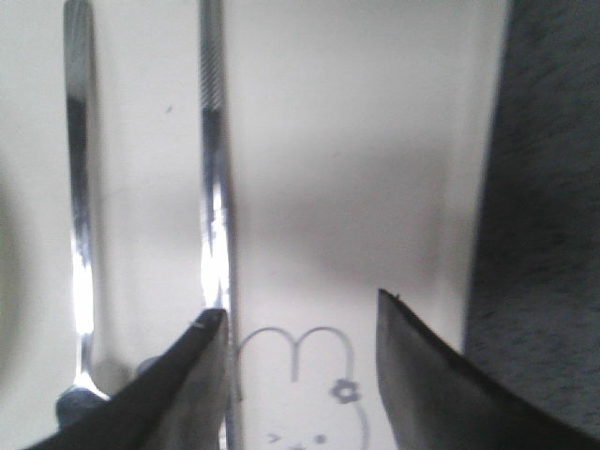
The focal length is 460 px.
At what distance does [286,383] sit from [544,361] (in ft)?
0.336

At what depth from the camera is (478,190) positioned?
0.567 feet

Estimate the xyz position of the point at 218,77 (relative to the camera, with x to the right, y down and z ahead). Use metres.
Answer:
(-0.028, -0.049, 0.167)

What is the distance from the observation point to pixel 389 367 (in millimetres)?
97

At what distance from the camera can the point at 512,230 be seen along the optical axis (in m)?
0.175

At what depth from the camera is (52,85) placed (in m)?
0.171

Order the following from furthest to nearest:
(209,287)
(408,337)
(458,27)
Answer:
(209,287), (458,27), (408,337)

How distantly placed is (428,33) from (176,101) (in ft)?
0.305

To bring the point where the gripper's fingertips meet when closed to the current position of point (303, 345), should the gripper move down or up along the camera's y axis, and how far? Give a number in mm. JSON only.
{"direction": "down", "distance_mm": 21}

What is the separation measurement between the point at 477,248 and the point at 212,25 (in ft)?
0.418

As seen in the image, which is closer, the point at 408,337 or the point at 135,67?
the point at 408,337

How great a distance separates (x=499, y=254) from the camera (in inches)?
6.95

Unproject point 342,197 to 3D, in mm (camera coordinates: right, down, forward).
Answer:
(17, -6, 174)

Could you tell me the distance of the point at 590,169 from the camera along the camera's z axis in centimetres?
16.9

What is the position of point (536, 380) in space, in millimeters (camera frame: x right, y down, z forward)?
(95, 66, 185)

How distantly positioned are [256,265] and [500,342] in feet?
0.330

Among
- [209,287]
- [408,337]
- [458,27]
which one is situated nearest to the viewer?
[408,337]

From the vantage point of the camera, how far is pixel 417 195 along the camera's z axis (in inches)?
6.79

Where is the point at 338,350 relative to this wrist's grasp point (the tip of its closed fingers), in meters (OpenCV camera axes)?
(0.014, 0.022, 0.068)

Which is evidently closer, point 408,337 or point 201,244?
point 408,337

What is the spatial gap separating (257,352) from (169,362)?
105 millimetres

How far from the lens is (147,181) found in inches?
6.94

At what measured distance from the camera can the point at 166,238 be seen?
18.0 cm

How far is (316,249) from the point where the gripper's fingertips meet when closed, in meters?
0.065

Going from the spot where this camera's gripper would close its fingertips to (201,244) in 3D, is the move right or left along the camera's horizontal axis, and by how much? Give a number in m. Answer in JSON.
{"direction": "left", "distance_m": 0.040}

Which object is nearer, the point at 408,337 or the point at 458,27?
the point at 408,337

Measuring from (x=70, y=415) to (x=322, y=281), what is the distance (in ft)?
0.360
